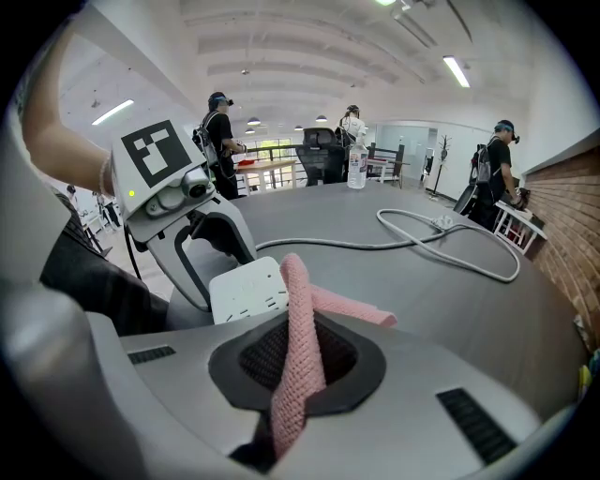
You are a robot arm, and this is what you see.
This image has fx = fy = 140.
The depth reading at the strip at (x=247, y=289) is 13.6 centimetres.
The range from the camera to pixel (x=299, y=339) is 7.1 centimetres.
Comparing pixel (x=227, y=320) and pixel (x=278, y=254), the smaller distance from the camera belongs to pixel (x=227, y=320).
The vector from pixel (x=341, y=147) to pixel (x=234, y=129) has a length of 520.3 centimetres.
